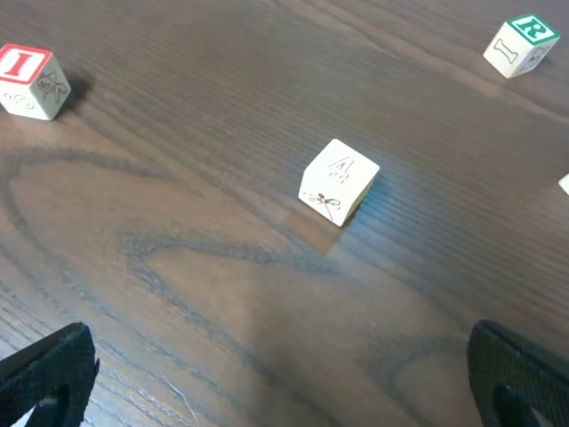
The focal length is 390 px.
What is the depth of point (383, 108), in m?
0.267
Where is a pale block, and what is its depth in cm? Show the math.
Position in the image: (24, 77)
Edge pixels: (4, 106), (54, 56)
Apparent size = sqrt((54 - 4)^2 + (106 - 56)^2) = 71 px
True size ≈ 4.3 cm
Distance from the camera = focal length * true size / apparent size = 390 * 4.3 / 71 = 23.6 cm
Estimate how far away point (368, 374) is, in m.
0.184
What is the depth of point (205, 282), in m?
0.200
